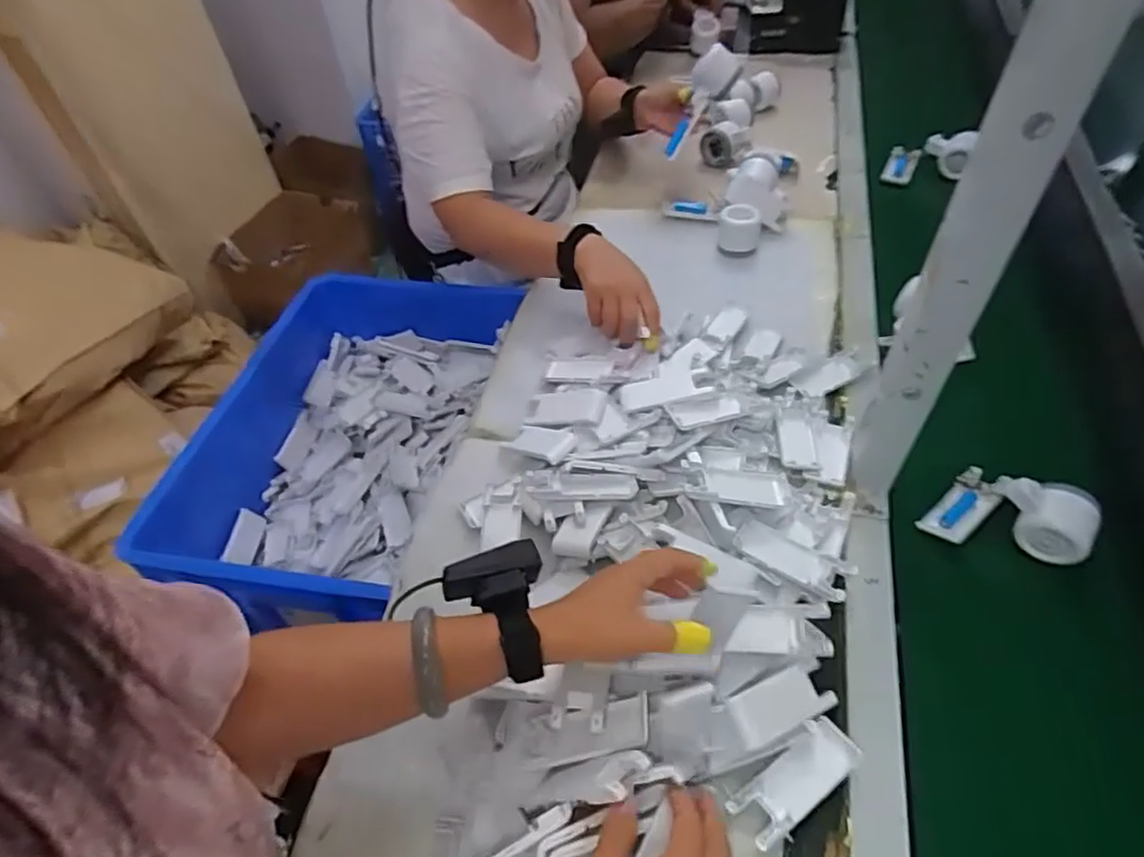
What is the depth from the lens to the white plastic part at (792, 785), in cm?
49.0
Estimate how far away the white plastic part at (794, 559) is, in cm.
59.9
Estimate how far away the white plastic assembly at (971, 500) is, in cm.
61.1
